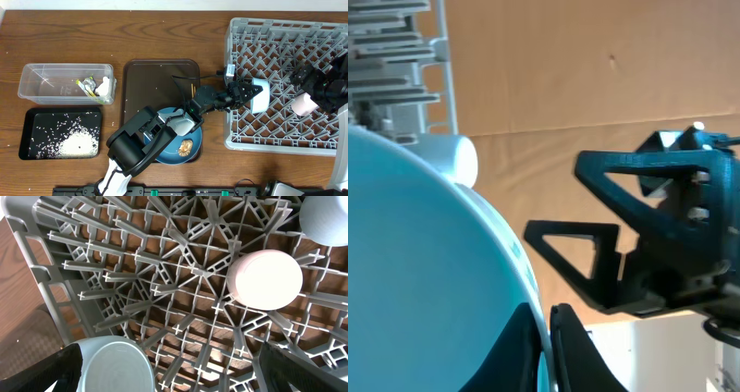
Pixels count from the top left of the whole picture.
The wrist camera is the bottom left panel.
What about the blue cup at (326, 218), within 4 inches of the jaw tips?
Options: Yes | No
No
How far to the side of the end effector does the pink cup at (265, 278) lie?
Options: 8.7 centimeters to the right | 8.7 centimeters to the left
8.7 centimeters to the right
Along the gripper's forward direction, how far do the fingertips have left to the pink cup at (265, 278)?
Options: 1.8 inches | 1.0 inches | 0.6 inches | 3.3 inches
3.3 inches
